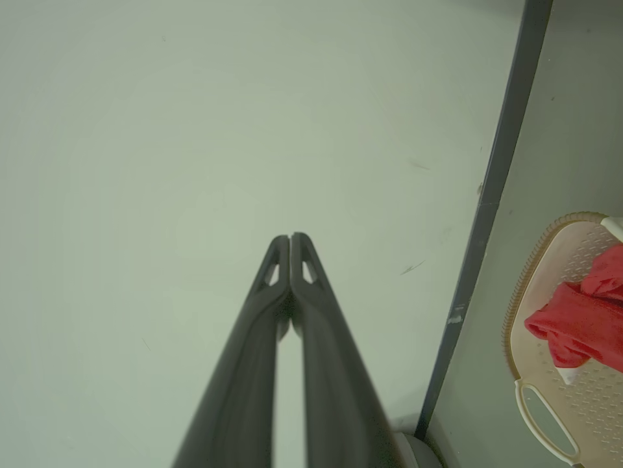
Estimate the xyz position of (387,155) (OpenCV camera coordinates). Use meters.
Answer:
(0.135, -0.142, 0.596)

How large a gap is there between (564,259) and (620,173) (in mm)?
156

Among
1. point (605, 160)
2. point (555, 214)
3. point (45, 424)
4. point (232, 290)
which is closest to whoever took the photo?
point (605, 160)

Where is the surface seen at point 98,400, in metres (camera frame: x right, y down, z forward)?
(-0.591, 0.467, 0.823)

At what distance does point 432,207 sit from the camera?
68.9 centimetres

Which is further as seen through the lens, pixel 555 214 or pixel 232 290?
pixel 232 290

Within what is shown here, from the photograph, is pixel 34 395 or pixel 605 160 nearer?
pixel 605 160

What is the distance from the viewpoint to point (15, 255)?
53.2 centimetres

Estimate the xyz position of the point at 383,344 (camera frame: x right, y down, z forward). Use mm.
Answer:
(206, 317, 949)

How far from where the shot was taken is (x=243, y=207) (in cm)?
59.8

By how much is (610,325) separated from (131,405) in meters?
1.052

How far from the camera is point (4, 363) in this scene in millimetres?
669

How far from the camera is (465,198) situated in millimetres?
691

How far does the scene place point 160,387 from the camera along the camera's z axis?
0.844 m

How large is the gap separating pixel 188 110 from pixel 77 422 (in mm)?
983

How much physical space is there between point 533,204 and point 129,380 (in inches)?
39.76

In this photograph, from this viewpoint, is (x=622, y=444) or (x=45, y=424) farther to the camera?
(x=45, y=424)

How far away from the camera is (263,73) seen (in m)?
0.470

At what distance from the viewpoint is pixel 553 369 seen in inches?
19.43

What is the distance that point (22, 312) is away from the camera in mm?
602

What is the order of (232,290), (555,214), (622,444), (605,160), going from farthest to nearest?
(232,290) → (555,214) → (605,160) → (622,444)

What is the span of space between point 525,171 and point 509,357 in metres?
0.339

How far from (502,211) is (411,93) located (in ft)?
1.116
